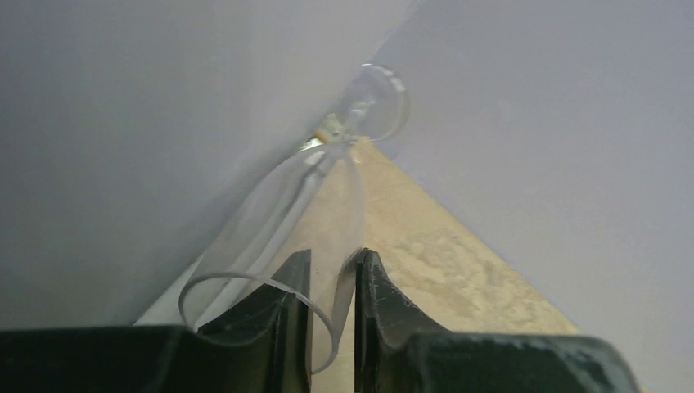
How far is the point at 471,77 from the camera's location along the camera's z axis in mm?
238

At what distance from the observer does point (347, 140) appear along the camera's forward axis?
0.886 feet

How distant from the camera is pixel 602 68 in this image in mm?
211

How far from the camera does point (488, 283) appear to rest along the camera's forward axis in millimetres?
274

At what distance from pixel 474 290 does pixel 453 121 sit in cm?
12.4

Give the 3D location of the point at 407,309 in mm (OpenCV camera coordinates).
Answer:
(13, 26, 83)

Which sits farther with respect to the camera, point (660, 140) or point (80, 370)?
point (660, 140)

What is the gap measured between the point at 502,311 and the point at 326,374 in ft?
0.527

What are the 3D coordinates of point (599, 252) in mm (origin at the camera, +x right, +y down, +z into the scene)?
(195, 43, 275)

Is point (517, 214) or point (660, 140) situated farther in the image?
point (517, 214)

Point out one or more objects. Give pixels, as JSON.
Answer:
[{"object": "clear wine glass", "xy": [286, 213]}]

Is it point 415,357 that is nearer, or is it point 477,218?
point 415,357

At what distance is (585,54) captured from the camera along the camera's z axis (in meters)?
0.210

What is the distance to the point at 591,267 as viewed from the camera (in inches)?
11.20

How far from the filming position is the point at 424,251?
0.818ft

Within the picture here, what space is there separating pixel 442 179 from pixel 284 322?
23.1 centimetres

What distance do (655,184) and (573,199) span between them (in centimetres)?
4.8

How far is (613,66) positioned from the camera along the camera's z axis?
0.209 meters
